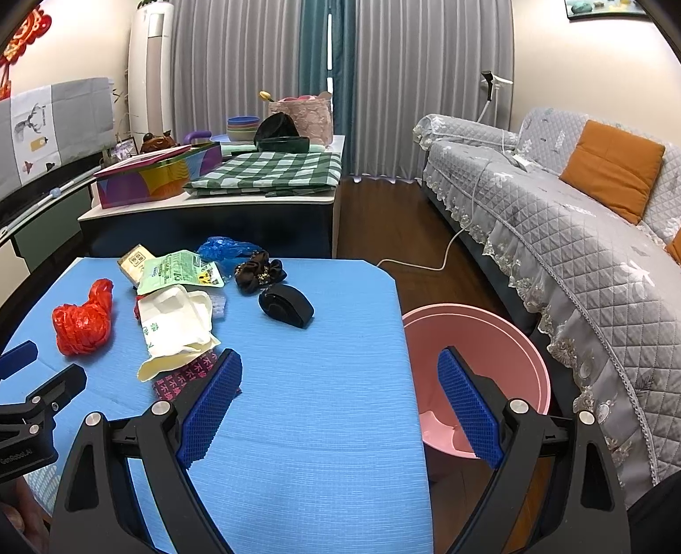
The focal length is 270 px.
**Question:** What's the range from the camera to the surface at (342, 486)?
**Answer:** Its depth is about 0.165 meters.

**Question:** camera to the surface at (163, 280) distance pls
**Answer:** Somewhere near 0.287 meters.

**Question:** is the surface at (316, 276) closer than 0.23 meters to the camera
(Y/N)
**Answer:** N

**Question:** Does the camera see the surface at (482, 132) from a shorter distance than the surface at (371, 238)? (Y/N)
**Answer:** N

